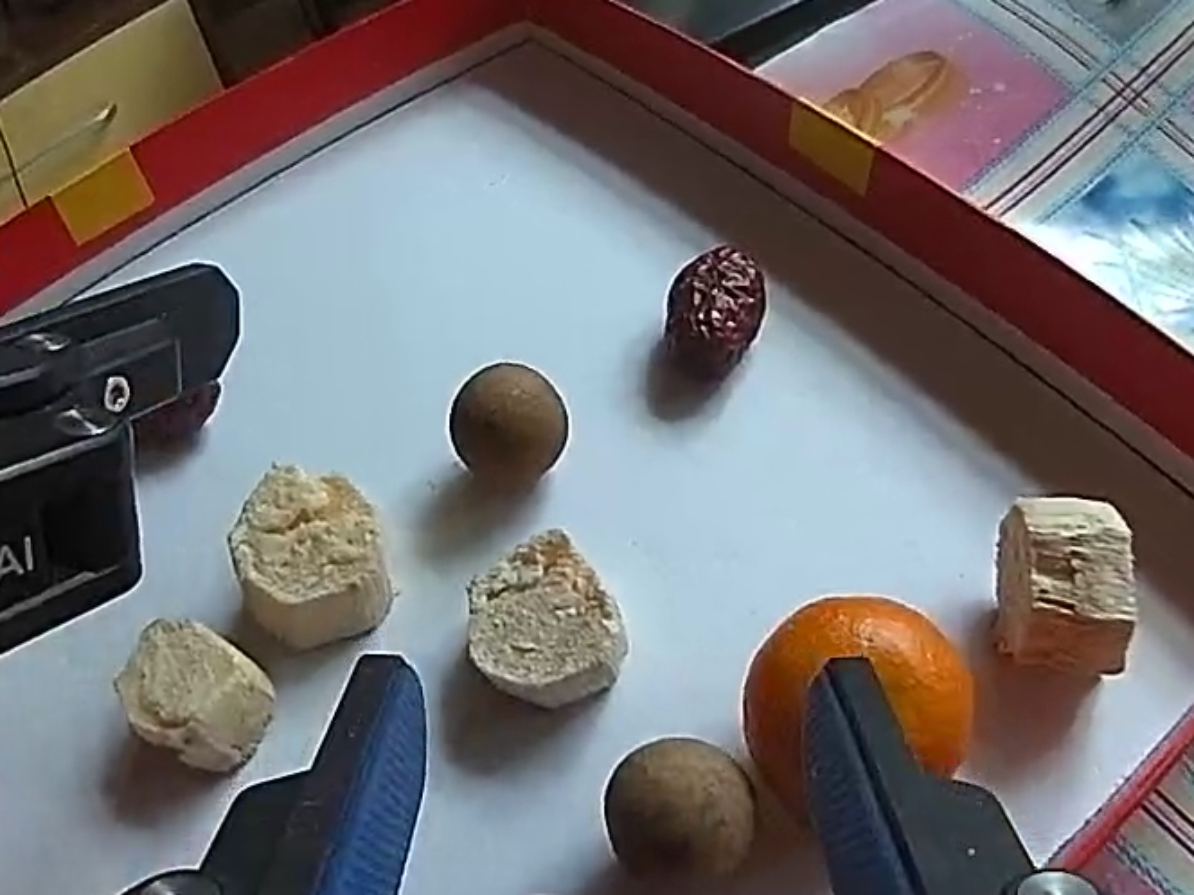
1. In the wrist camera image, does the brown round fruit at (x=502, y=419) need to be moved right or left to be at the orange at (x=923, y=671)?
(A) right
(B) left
(A) right
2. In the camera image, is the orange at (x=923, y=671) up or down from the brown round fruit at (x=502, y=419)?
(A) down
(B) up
(A) down
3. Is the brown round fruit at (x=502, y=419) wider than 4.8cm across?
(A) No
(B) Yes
(A) No
